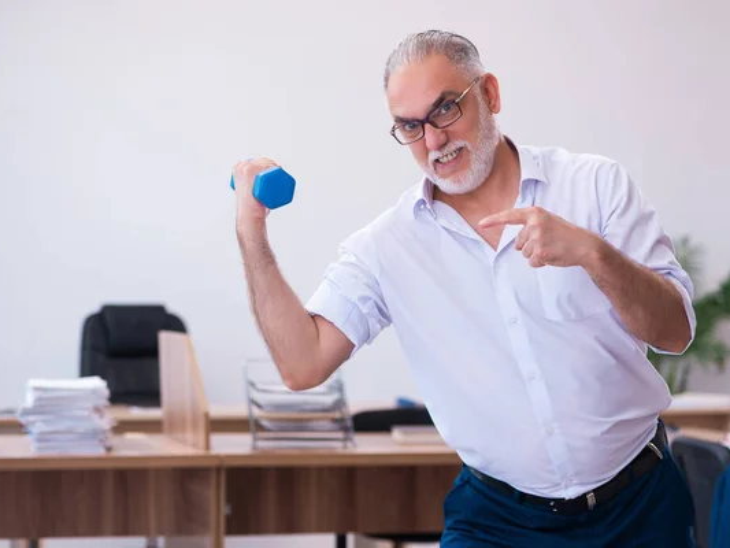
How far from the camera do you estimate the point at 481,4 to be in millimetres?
7494

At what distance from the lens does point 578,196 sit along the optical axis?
200 cm

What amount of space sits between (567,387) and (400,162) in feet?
17.9

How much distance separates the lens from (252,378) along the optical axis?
11.1ft

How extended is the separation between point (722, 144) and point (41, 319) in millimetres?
4707

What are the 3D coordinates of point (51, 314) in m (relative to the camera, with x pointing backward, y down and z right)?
(-6.82, 0.25, -1.91)

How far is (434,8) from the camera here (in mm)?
7442

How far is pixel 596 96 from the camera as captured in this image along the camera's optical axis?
761cm

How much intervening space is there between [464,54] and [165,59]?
525 centimetres

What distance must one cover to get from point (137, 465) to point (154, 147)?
4025 millimetres

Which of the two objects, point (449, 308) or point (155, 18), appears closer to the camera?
point (449, 308)

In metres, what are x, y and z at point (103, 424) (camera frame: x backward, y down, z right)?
(-3.32, 0.44, -0.78)

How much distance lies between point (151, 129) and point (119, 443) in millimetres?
3728

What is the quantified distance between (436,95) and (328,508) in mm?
1838

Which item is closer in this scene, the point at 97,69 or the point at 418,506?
the point at 418,506

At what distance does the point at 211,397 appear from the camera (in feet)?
22.9

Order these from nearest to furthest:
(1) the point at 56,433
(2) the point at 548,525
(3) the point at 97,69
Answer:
1. (2) the point at 548,525
2. (1) the point at 56,433
3. (3) the point at 97,69

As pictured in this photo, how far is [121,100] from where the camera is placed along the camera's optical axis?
6.98 metres

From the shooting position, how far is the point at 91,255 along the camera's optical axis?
6881mm

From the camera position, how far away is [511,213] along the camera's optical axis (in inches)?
66.4

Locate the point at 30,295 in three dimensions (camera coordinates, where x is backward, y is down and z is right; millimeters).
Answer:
(-6794, 129, -2025)

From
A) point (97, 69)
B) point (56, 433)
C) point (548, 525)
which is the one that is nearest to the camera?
point (548, 525)

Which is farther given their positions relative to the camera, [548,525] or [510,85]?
[510,85]
